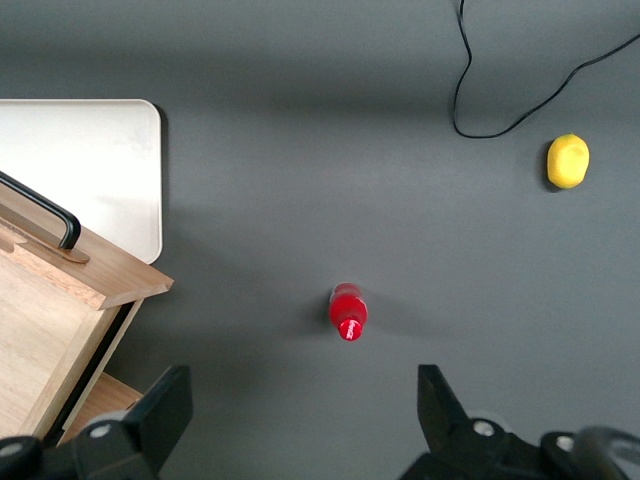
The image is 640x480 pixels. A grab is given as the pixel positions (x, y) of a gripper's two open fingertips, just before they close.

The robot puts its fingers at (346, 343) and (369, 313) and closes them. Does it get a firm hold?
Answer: Yes

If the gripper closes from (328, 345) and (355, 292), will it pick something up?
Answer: Yes

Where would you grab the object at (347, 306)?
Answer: [[326, 323], [370, 314]]

